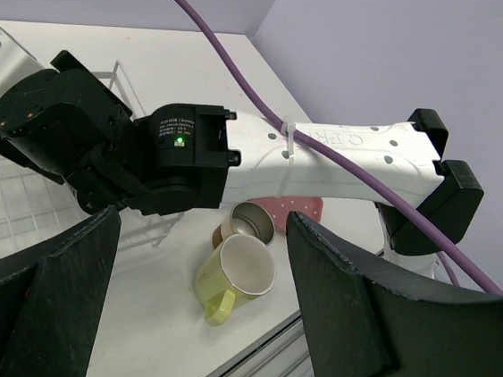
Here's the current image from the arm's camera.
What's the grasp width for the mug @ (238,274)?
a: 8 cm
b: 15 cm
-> a
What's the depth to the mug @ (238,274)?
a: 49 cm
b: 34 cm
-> a
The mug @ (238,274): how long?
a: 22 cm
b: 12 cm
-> b
